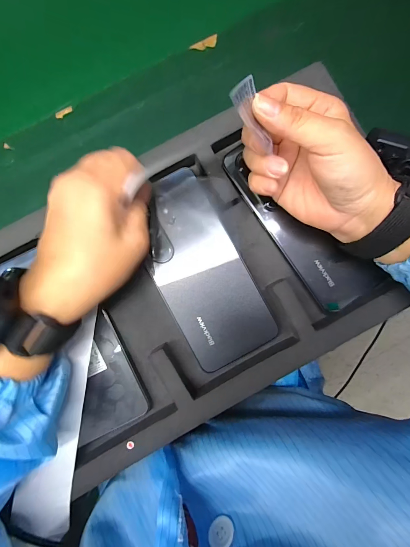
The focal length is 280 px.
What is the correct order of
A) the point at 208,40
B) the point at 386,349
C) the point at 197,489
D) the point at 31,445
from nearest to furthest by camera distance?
1. the point at 31,445
2. the point at 197,489
3. the point at 208,40
4. the point at 386,349

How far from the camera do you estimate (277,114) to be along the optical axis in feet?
0.543

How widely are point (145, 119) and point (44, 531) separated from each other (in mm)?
410

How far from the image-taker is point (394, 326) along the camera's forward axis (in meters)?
0.999

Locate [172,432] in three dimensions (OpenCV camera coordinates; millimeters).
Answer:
(-27, 130, 227)

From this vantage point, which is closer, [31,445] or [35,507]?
[31,445]

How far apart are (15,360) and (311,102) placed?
0.799 feet

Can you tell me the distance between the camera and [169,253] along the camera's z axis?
0.800ft

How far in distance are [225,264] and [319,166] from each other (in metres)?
0.107

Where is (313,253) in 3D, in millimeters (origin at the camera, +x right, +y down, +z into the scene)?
(96, -18, 244)

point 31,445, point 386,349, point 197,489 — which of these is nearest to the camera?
point 31,445

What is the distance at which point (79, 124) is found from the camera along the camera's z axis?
332 mm

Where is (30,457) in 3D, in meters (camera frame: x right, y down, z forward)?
(-0.103, 0.108, 0.163)

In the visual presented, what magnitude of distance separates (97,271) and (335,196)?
0.162m

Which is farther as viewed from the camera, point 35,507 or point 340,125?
point 35,507

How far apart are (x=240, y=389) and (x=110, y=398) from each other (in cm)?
11.1

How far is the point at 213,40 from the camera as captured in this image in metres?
0.335

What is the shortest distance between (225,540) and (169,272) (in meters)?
0.196

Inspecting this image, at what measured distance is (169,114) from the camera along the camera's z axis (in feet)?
1.074

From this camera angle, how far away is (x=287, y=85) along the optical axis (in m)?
0.182

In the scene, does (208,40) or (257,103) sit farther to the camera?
(208,40)

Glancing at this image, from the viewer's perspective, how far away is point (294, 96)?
184 millimetres

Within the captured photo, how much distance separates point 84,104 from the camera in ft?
1.096
